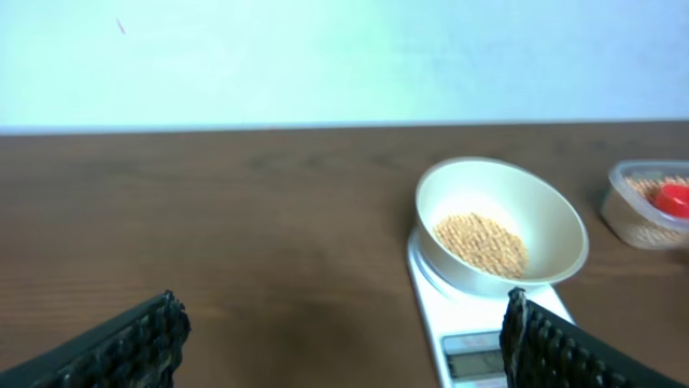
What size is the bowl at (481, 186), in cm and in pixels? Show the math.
Actual size ≈ 15.7 cm
Edge pixels: (418, 227), (584, 227)
Size in the image = 584 - 418 = 166 px
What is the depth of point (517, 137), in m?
0.642
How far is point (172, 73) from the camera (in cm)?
50.4
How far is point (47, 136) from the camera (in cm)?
54.3
